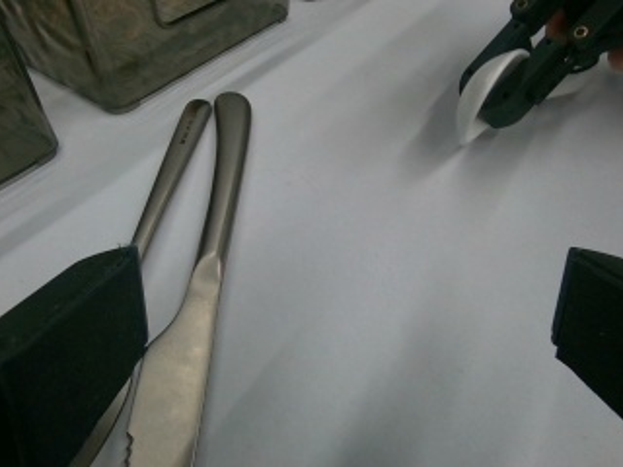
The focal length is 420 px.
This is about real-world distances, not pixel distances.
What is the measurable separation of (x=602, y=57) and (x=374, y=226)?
9.58 inches

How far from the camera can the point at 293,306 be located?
151 millimetres

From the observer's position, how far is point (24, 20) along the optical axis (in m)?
0.195

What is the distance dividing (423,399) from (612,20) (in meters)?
0.163

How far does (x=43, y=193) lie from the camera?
0.568 feet

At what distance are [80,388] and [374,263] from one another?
0.117 metres

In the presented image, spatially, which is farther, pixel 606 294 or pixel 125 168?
pixel 125 168

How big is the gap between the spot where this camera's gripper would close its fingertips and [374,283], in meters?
0.050

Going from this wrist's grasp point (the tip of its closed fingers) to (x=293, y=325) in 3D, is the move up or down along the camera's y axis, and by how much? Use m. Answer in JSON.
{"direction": "down", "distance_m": 0.024}

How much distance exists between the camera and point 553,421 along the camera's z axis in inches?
5.27

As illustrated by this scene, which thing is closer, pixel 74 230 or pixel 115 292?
pixel 115 292

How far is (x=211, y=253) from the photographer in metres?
0.158

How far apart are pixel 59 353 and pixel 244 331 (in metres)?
0.083

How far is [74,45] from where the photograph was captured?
0.186 meters

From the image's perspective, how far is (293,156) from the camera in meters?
0.201

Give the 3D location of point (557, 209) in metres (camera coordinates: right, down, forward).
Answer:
(0.114, -0.011, 0.195)

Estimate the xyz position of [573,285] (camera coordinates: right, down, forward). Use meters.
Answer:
(0.046, 0.009, 0.074)

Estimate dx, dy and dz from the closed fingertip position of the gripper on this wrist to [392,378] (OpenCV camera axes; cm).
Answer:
(1.7, 4.0, 2.4)

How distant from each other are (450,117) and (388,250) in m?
0.104

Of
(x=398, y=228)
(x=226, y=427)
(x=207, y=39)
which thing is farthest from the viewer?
(x=207, y=39)

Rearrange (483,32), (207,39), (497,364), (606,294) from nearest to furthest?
1. (606,294)
2. (497,364)
3. (207,39)
4. (483,32)

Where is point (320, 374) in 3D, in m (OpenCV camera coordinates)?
(0.003, 0.046, 0.136)

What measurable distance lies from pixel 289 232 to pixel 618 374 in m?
0.122

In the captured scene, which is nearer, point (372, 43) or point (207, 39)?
point (207, 39)

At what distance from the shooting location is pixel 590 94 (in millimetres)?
262

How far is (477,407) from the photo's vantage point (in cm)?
13.4

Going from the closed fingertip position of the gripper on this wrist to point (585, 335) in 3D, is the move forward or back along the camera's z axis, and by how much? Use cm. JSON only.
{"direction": "back", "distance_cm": 4.1}
